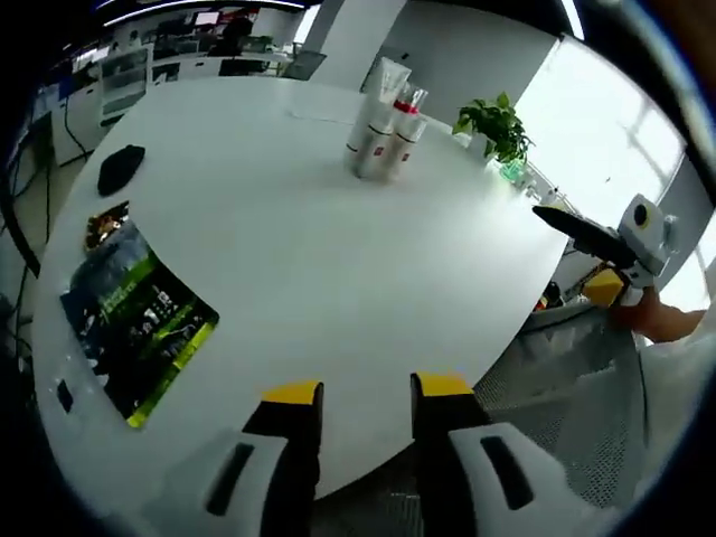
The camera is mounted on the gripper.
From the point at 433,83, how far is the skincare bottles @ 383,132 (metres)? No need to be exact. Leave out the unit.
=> 2.94
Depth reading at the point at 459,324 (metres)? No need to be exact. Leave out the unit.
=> 0.24
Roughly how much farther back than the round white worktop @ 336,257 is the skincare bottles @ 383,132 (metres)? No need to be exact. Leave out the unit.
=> 0.06
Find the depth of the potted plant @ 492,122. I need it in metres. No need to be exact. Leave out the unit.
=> 0.79
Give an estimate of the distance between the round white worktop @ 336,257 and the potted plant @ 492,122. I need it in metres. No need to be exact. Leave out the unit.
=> 1.06
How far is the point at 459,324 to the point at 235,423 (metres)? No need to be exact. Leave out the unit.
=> 0.23
